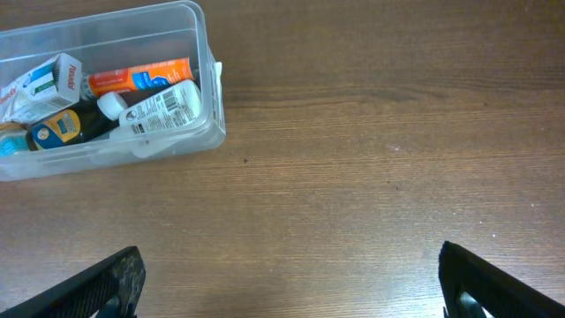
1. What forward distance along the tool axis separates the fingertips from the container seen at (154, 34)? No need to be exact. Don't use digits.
twenty-six centimetres
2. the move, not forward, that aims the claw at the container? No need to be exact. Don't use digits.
left by fourteen centimetres, then up by seven centimetres
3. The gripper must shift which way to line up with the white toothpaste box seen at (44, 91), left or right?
left
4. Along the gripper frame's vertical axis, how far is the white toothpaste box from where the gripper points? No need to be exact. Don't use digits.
up by one centimetre
